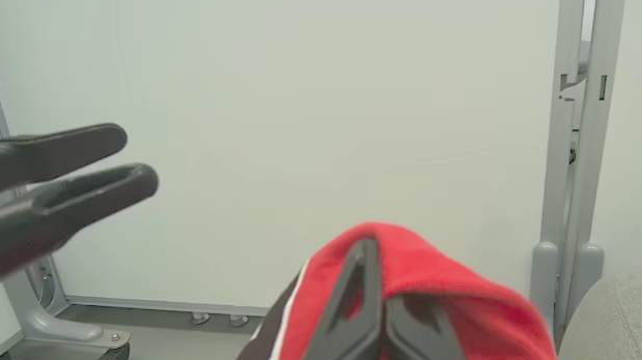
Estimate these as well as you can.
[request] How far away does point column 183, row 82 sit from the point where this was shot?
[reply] 86.5 centimetres
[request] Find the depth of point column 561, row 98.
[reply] 71.5 centimetres
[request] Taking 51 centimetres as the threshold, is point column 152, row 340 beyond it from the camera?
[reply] yep
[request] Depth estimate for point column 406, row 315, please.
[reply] 8.5 centimetres
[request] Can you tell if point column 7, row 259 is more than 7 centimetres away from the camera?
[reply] yep
